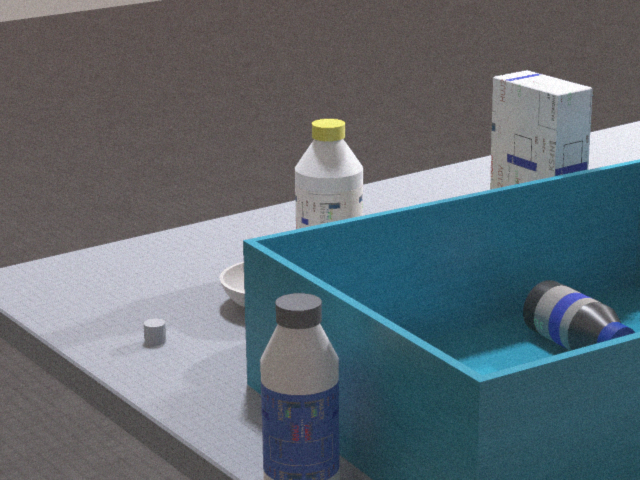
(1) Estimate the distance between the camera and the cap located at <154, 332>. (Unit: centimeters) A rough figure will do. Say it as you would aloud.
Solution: one hundred twenty-six centimetres
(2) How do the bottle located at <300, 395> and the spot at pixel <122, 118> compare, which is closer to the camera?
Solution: the bottle located at <300, 395>
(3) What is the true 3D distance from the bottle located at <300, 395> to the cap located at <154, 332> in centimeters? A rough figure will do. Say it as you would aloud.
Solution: thirty centimetres
